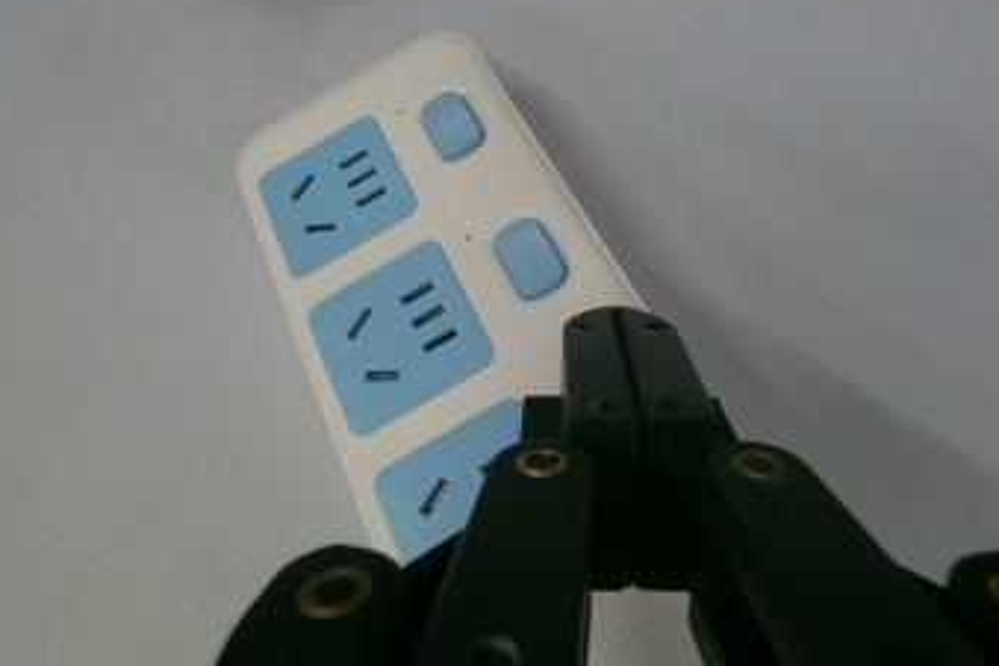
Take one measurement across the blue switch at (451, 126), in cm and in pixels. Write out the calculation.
True size ≈ 1.1 cm
Endpoints: (430, 138), (471, 115)
Size in pixels = √((471 - 430)² + (138 - 115)²) = 47 px
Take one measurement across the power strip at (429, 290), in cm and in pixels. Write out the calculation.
True size ≈ 6.8 cm
Endpoints: (307, 362), (576, 204)
Size in pixels = √((576 - 307)² + (362 - 204)²) = 312 px
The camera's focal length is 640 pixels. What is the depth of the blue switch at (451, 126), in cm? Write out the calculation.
Depth = focal length · true size / size in pixels = 640 · 1.1 / 47 = 15.0 cm
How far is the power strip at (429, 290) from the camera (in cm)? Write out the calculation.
Depth = focal length · true size / size in pixels = 640 · 6.8 / 312 = 13.9 cm
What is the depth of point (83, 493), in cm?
17.4
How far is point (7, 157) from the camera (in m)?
0.227
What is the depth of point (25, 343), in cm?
19.6
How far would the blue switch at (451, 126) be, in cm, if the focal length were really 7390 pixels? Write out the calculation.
Depth = focal length · true size / size in pixels = 7390 · 1.1 / 47 = 173.0 cm
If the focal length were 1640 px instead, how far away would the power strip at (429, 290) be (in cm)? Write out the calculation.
Depth = focal length · true size / size in pixels = 1640 · 6.8 / 312 = 35.7 cm
